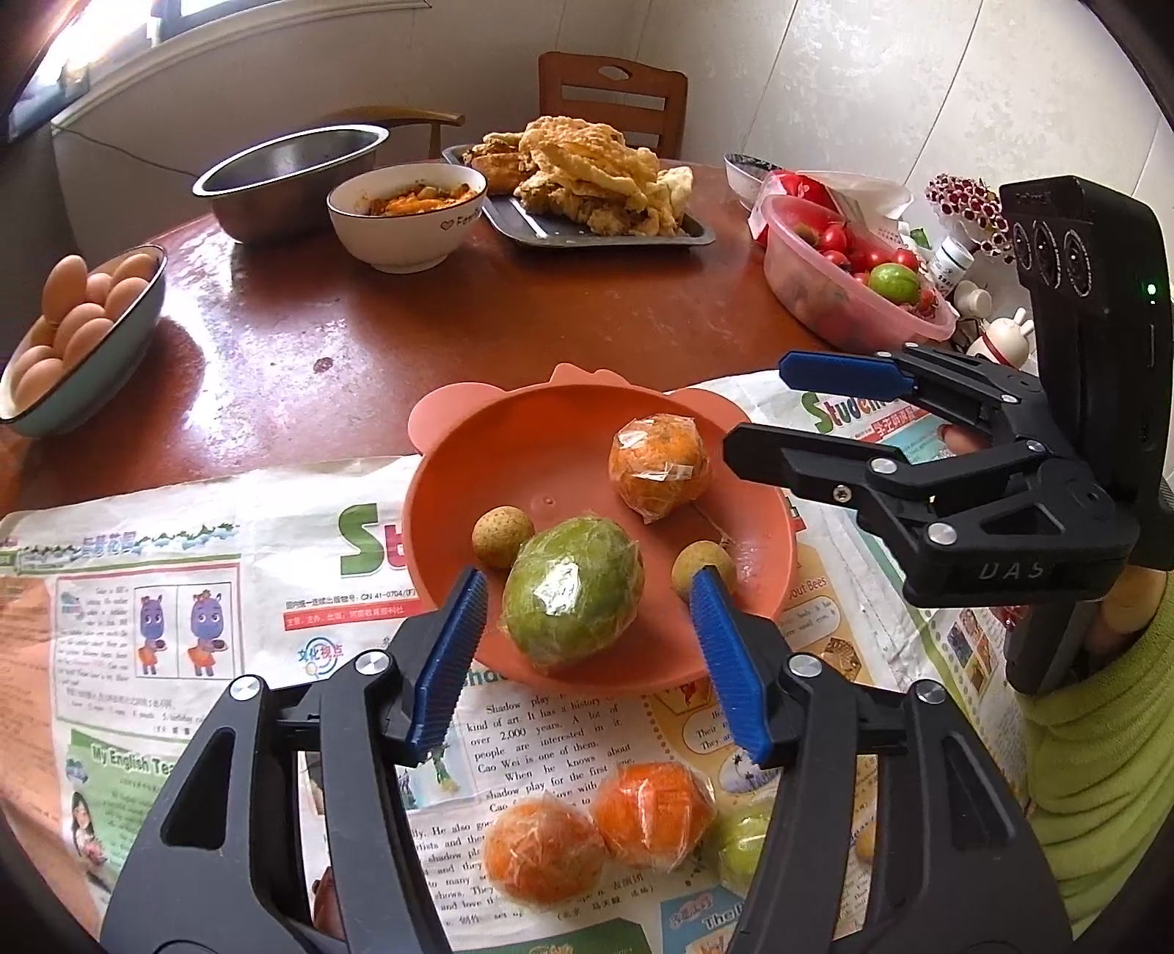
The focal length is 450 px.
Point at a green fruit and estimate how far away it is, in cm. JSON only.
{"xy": [577, 577], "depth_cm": 13.1}
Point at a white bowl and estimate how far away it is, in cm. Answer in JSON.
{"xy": [393, 243], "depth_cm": 24.2}
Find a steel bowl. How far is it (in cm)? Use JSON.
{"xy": [266, 194], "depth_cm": 22.5}
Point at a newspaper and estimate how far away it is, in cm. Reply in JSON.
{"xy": [246, 555], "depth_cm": 15.0}
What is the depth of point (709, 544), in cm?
17.0
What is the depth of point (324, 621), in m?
0.14
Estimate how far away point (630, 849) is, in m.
0.10
